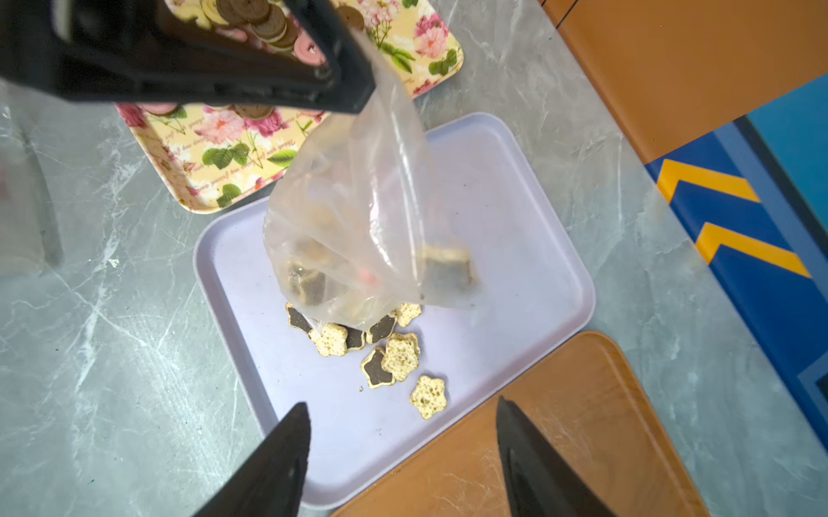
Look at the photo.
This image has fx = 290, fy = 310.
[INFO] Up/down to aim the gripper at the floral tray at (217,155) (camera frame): up
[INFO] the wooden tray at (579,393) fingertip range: 25 centimeters
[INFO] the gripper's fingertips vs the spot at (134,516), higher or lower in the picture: higher
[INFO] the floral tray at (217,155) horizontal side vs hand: left
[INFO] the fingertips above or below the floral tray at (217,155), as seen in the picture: below
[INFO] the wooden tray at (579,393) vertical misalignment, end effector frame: 14 centimeters down
